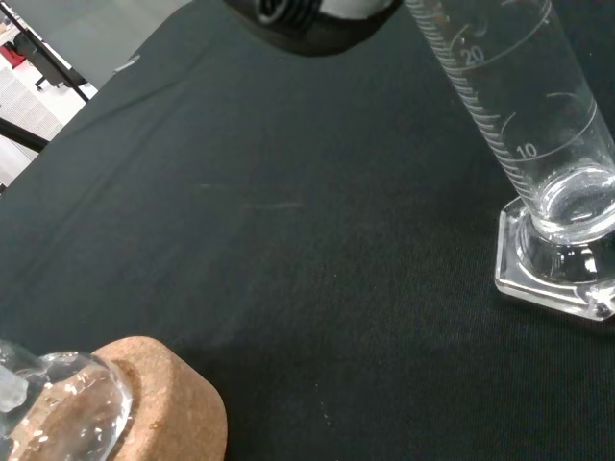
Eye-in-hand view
Q: Pixel <268, 288> is how far from the camera?
A: 243 mm.
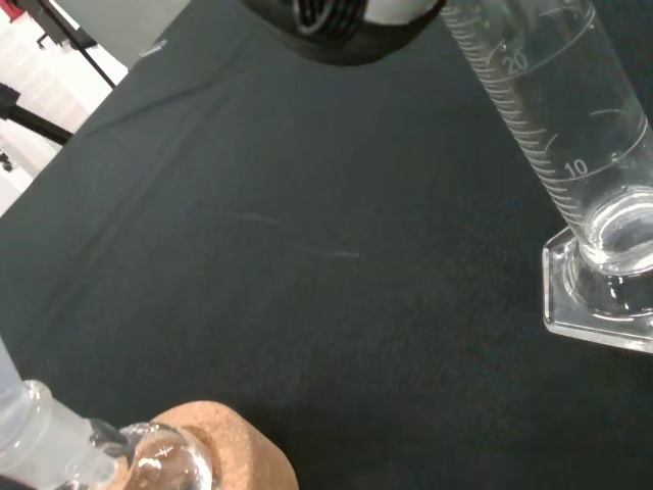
Q: Pixel <599, 406> is how far from the camera?
A: 184 mm.
